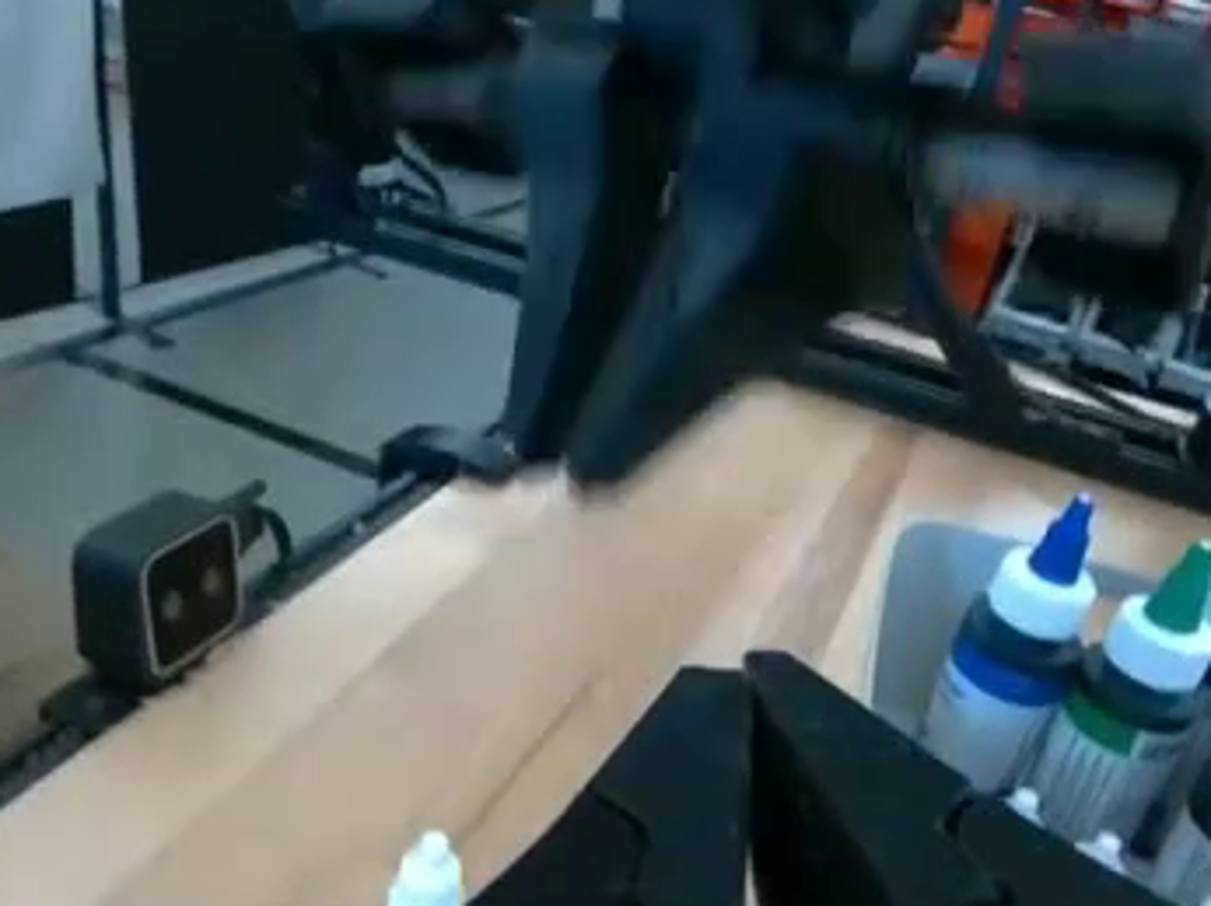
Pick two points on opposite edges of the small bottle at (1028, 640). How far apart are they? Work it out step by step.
Actual size ≈ 3.3 cm
Endpoints: (970, 611), (1077, 665)
Size in the image = √((1077 - 970)² + (665 - 611)²) = 120 px
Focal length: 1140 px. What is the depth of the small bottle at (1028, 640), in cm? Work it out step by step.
Depth = focal length · actual size / size in the image = 1140 · 3.3 / 120 = 31.4 cm
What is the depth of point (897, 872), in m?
0.07
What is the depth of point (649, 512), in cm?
52.2
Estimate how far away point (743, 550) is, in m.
0.51
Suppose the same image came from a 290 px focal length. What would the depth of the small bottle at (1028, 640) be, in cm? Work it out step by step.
Depth = focal length · actual size / size in the image = 290 · 3.3 / 120 = 8.0 cm
